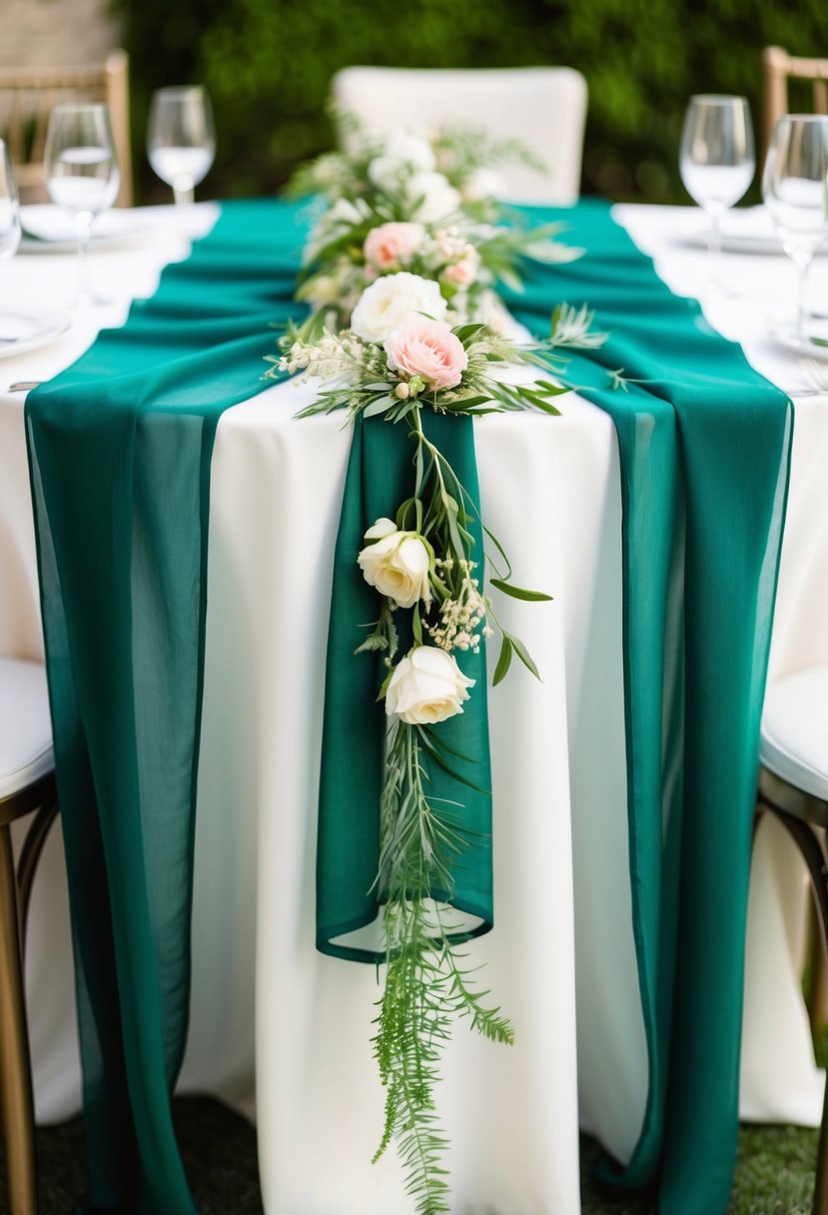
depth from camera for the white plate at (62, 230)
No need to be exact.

The z-distance from the camera to the white plate at (62, 230) is 2.6 meters.

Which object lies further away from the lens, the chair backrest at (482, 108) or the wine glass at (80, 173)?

Comparing how far the chair backrest at (482, 108) and the wine glass at (80, 173) are from the camera, the farther is the chair backrest.

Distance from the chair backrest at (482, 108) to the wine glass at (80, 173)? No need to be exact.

The segment joining the wine glass at (80, 173) and the chair backrest at (482, 108) has a length of 1.2 meters.

